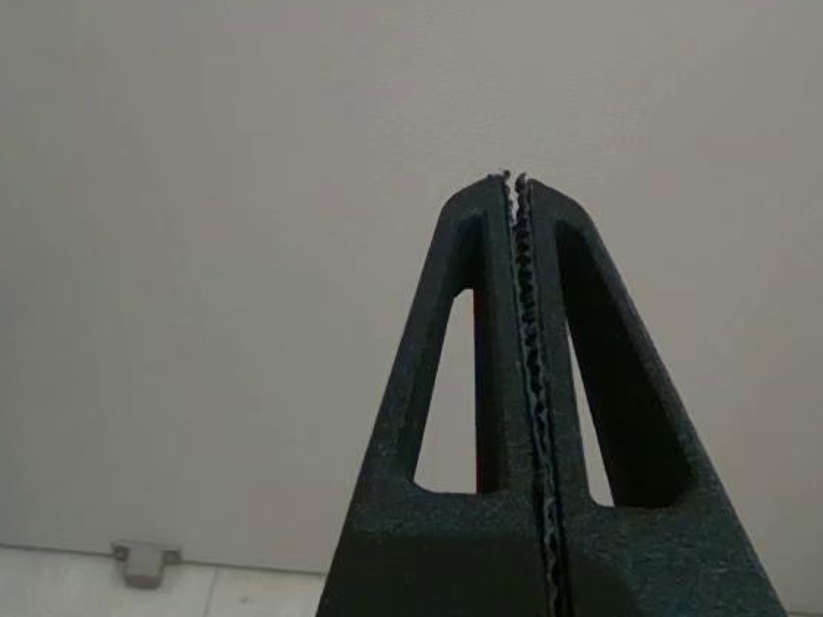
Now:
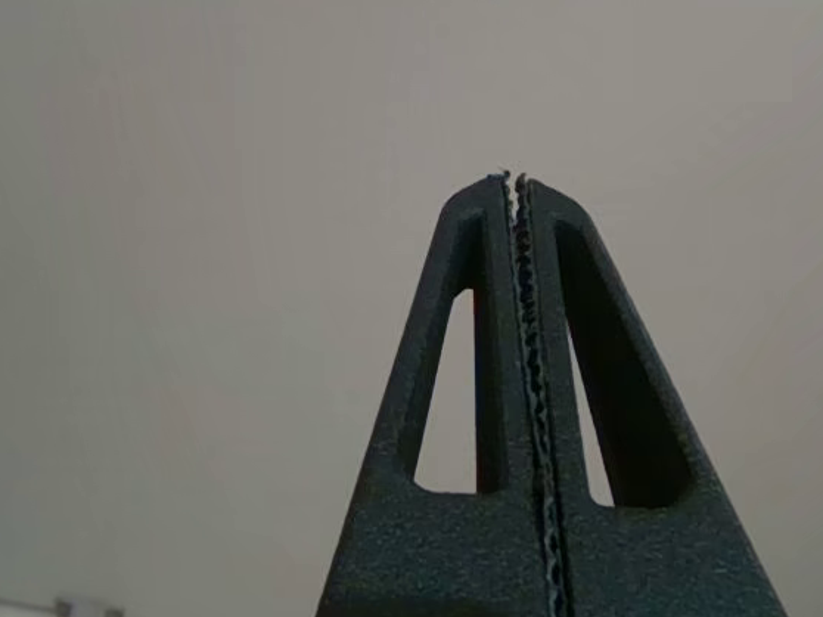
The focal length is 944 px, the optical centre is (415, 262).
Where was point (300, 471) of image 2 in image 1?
[341, 397]
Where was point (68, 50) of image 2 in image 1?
out of view
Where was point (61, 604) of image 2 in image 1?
[118, 549]
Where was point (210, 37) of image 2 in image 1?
out of view
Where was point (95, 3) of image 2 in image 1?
out of view
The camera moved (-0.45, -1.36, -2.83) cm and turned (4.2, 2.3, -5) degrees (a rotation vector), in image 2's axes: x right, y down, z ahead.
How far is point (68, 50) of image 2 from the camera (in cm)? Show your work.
Same point in image 1: out of view, so can't triangulate
Depth ≈ 47.6 cm
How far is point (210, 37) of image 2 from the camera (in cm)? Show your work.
Same point in image 1: out of view, so can't triangulate
Depth ≈ 46.5 cm
